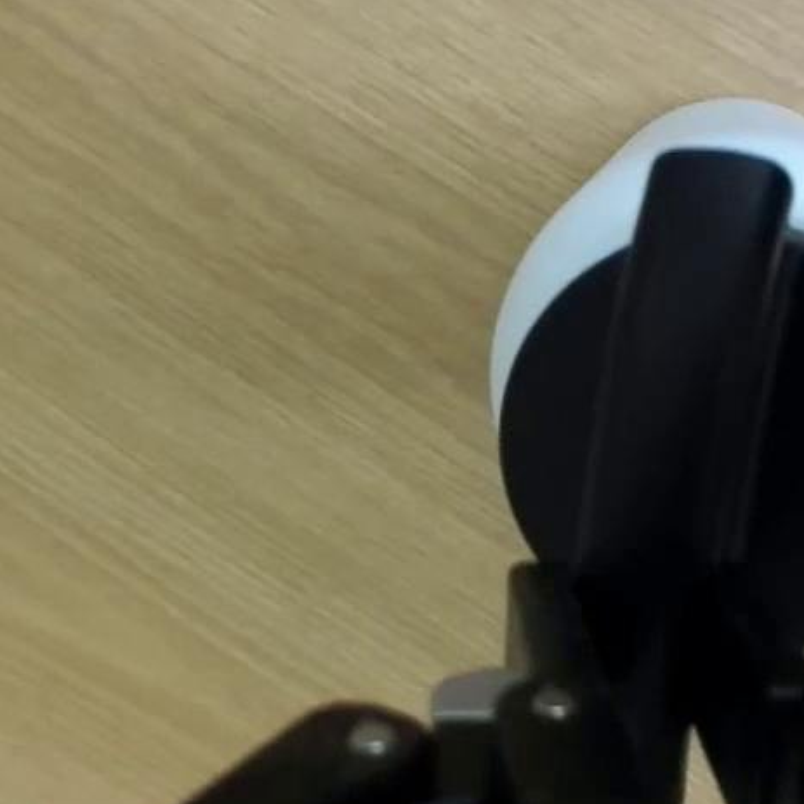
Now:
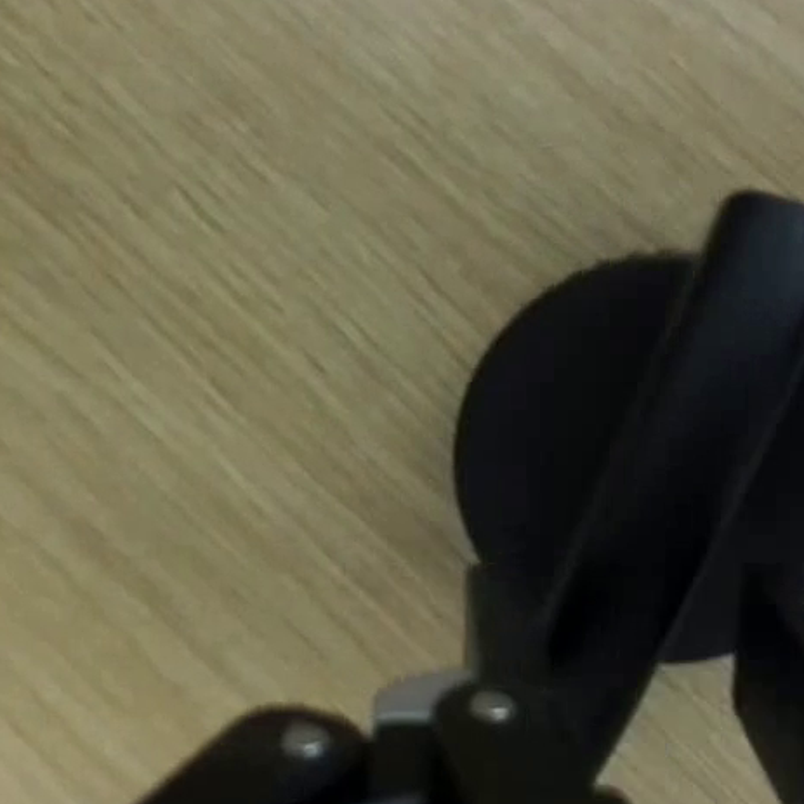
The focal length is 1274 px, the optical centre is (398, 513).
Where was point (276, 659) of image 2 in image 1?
[112, 22]
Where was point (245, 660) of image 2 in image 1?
[96, 29]
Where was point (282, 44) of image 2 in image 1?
out of view
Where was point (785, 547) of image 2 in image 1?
moved
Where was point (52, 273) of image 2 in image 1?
out of view
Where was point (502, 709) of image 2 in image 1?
on the gripper
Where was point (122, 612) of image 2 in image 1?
[23, 21]
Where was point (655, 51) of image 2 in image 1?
out of view
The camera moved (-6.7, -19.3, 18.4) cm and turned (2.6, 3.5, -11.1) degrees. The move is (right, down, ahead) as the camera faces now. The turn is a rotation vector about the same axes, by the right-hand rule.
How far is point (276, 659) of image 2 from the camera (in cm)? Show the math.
In image 1: (112, 22)
Lens distortion: small
Corrected for the turn = (112, 22) rotated by (-2.6, -3.5, 11.1) degrees = (130, 28)
Shift in y = 28 - 659 = -631 px
Pixels from centre = 28 - 513 = -485 px
Depth = (focal length * move down - pixels from centre * move ahead) / shift = (1274 * (-19.3) - (-485) * 18.4) / (-631) = (-24588.2 - (-8924)) / (-631) = -15664.2 / (-631) = 24.8 cm
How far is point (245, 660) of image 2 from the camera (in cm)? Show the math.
In image 1: (96, 29)
Lens distortion: small
Corrected for the turn = (96, 29) rotated by (-2.6, -3.5, 11.1) degrees = (113, 31)
Shift in y = 31 - 660 = -629 px
Pixels from centre = 31 - 513 = -482 px
Depth = (focal length * move down - pixels from centre * move ahead) / shift = (1274 * (-19.3) - (-482) * 18.4) / (-629) = (-24588.2 - (-8868.8)) / (-629) = -15719.4 / (-629) = 25.0 cm
